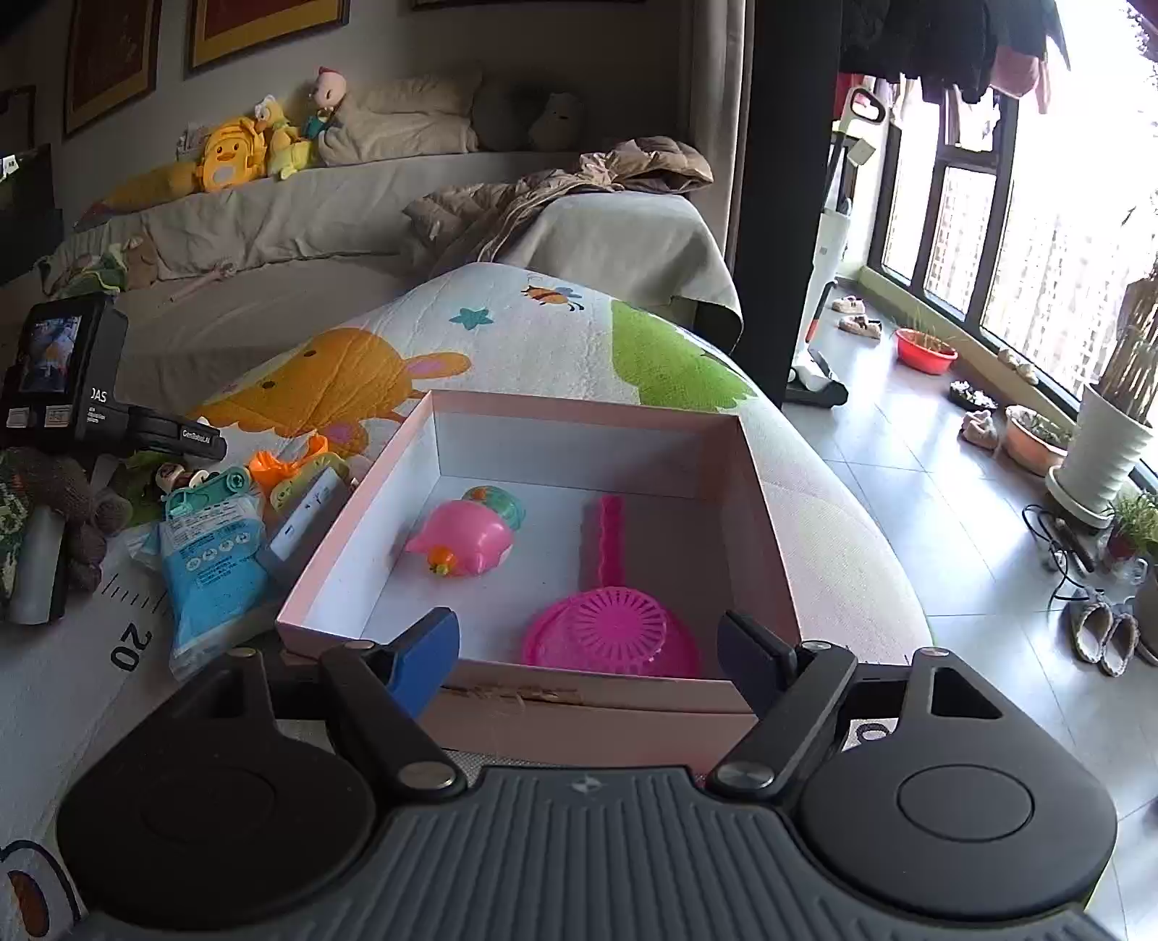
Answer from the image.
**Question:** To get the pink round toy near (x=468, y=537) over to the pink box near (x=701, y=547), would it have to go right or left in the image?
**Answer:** right

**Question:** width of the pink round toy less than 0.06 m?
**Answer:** yes

